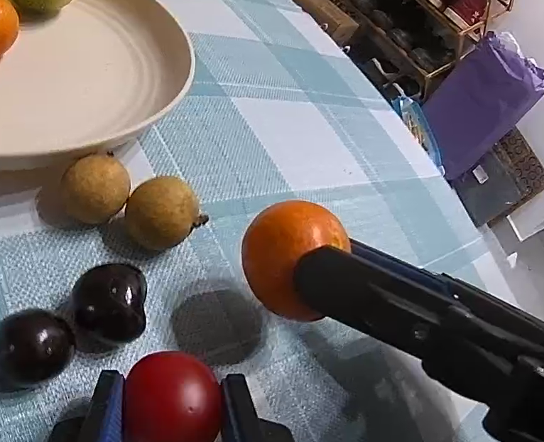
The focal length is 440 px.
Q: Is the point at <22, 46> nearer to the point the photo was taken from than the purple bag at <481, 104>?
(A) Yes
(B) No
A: A
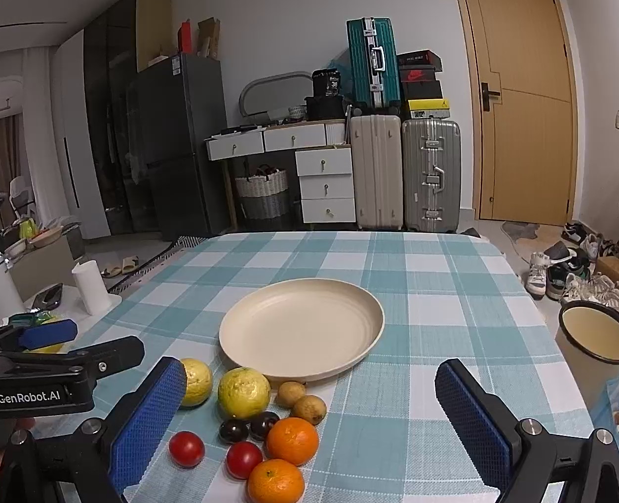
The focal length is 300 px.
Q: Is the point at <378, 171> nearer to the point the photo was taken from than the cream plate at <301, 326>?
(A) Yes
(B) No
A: B
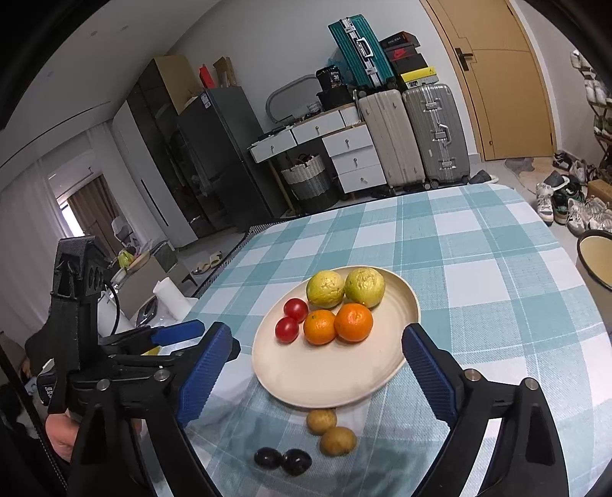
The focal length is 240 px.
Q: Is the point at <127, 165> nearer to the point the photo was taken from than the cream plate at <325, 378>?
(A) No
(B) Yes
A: A
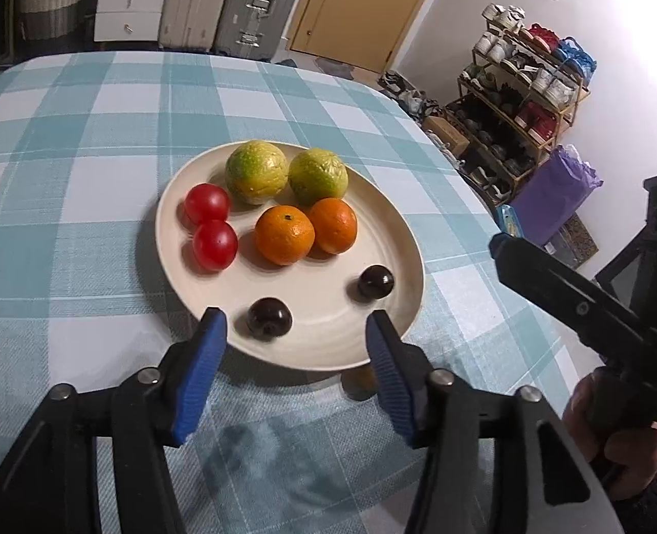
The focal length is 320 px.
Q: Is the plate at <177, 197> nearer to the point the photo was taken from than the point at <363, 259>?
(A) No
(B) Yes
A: B
